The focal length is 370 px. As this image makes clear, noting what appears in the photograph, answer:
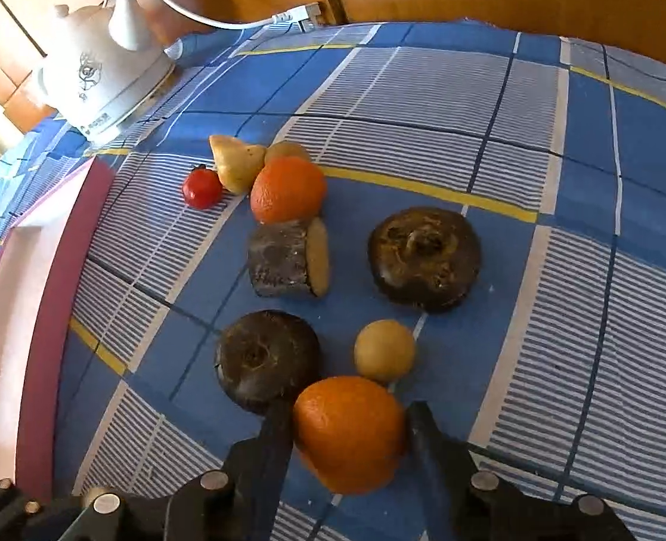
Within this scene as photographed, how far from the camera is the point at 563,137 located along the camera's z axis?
0.173m

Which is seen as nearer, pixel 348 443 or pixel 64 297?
pixel 348 443

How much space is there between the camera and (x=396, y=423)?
10.5cm

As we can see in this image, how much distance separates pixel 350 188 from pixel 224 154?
77 millimetres

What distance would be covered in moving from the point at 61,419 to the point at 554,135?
0.352 m

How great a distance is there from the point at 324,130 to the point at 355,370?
0.519ft

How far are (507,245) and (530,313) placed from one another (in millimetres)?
34

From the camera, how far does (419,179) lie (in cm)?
18.6

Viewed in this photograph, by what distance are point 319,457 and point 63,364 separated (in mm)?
208

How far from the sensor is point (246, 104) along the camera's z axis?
0.919 feet

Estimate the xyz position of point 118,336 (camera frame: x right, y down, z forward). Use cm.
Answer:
(-13.1, 3.6, 19.4)

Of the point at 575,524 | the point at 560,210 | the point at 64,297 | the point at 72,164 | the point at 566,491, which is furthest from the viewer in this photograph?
the point at 72,164

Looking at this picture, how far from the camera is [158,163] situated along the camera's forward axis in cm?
27.5

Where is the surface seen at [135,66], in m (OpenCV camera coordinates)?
(-0.224, -0.238, 0.327)

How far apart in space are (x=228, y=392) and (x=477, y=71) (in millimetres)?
257

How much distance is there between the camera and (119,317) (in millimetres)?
201

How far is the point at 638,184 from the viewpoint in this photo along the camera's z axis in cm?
14.4

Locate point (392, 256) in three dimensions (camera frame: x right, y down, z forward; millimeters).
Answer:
(23, -6, 144)

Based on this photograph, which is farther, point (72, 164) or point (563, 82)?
point (72, 164)

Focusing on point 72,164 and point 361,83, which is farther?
point 72,164

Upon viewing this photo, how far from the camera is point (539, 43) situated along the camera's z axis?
220 millimetres

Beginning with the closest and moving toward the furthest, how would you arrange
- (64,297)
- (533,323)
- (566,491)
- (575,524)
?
(575,524) < (566,491) < (533,323) < (64,297)

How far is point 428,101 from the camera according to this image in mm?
218
